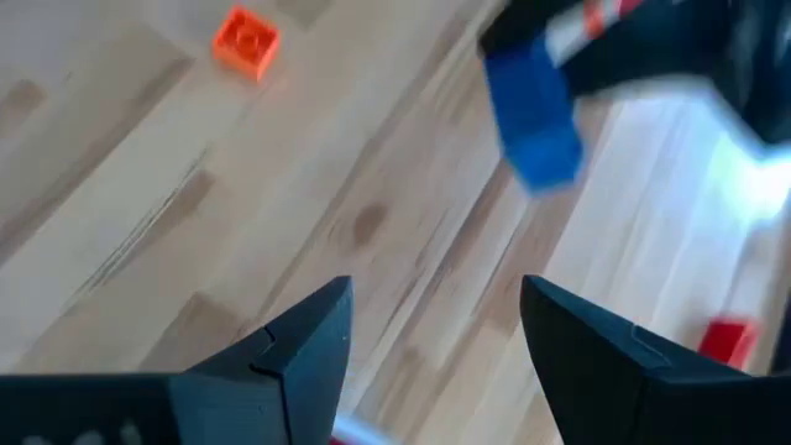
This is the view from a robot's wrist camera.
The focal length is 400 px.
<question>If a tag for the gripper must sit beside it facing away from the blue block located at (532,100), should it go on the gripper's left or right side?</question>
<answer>Left.</answer>
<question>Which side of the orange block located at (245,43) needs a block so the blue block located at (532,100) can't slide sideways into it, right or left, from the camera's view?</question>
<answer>Right.</answer>
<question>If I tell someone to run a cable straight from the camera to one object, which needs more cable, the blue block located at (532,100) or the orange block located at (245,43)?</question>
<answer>The orange block.</answer>
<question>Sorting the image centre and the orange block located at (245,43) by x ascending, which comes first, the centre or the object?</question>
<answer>The object.</answer>
